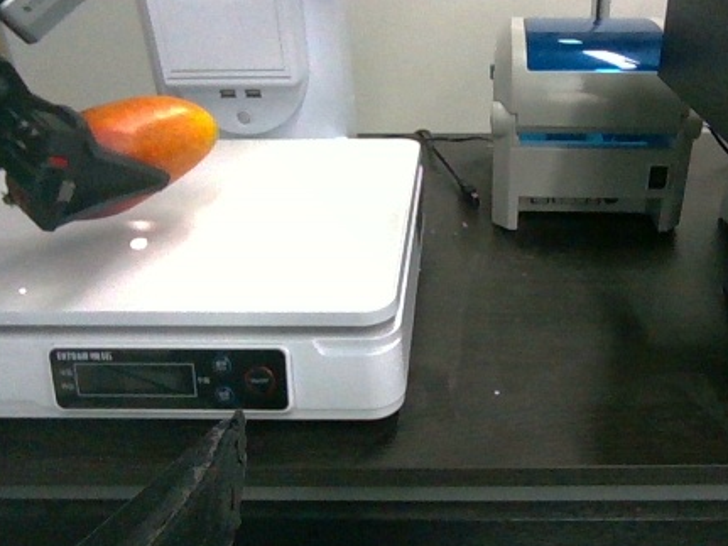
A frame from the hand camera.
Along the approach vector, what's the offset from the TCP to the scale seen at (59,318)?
Around 0.226 metres forward.
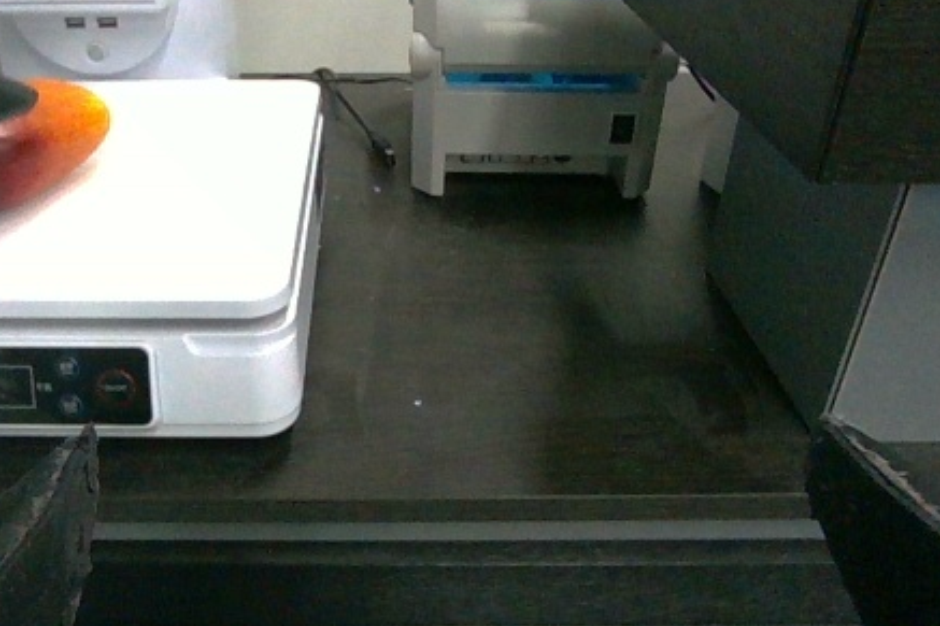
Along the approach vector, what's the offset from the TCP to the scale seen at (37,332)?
Around 0.226 metres forward.
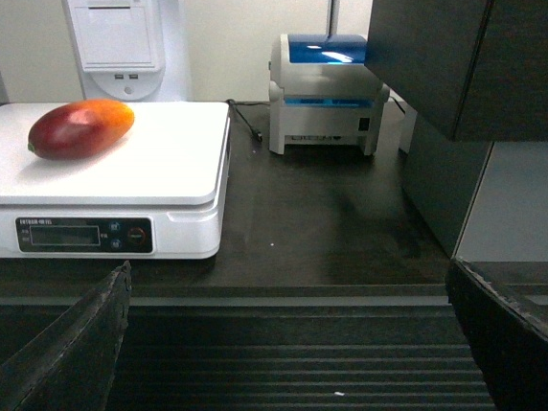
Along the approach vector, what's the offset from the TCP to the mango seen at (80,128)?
Around 0.296 metres forward.
